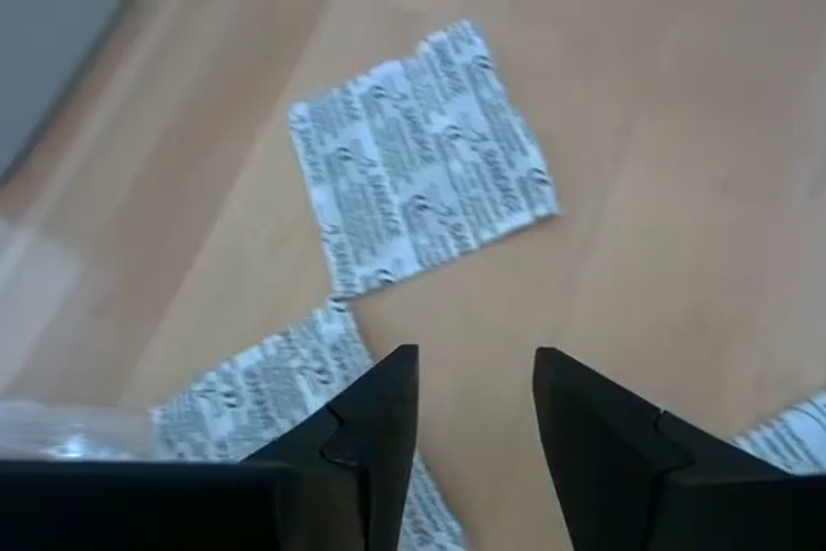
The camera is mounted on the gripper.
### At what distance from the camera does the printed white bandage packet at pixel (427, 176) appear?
18.2 cm.

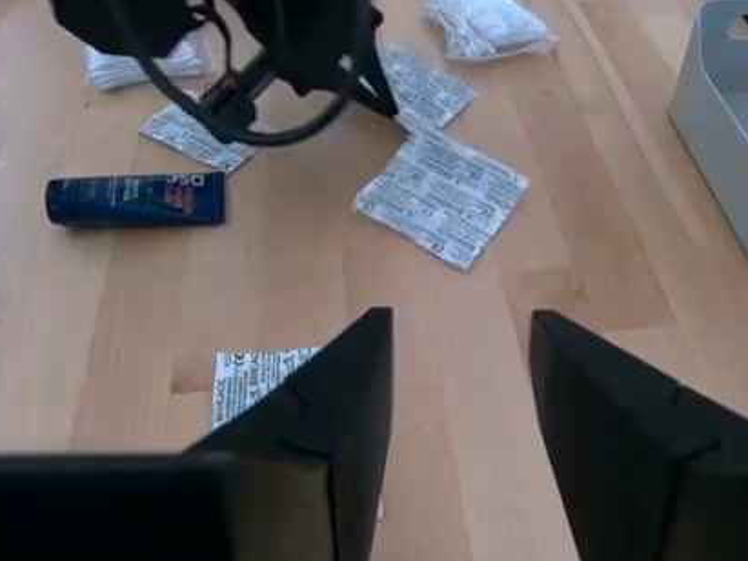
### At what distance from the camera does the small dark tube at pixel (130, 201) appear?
36.4 cm.

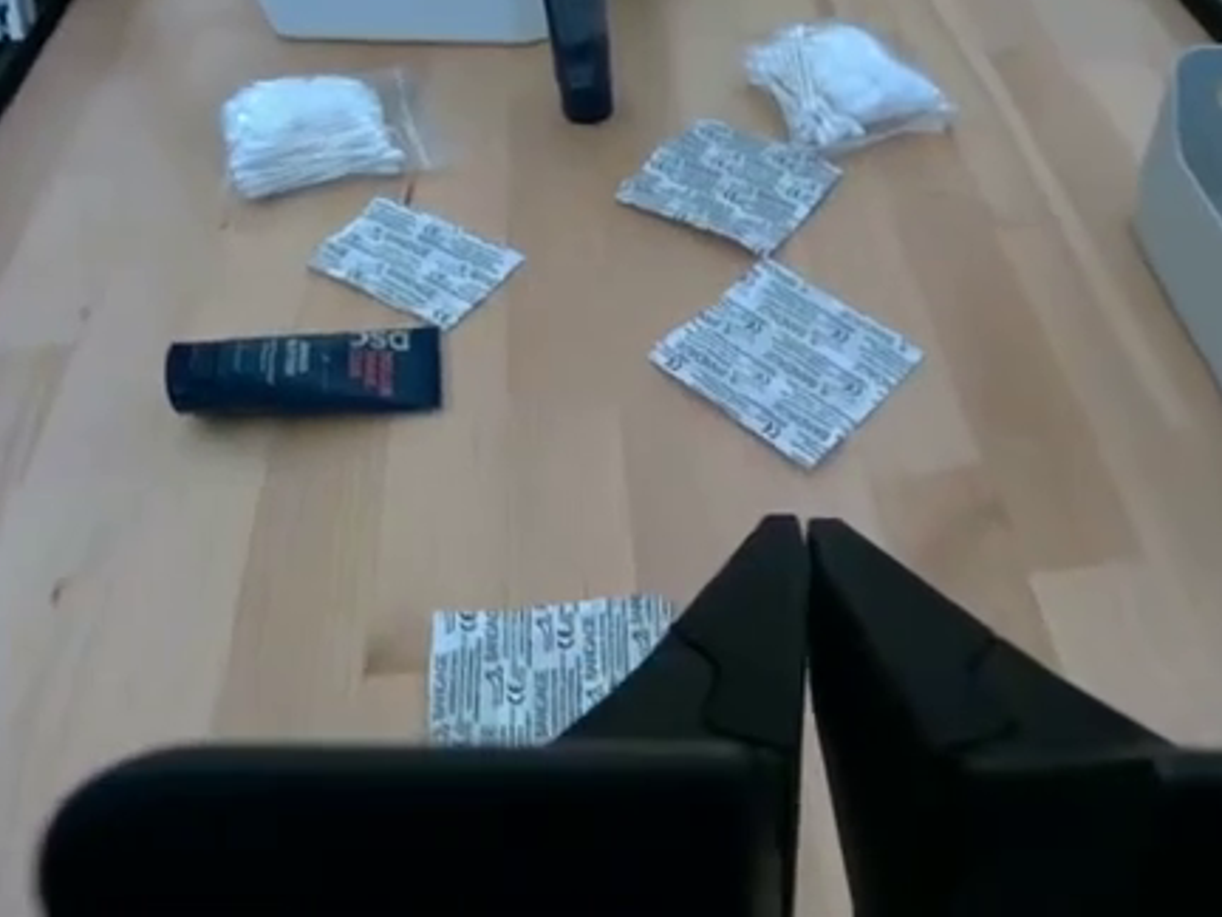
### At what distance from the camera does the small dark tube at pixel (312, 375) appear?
36.7 cm.

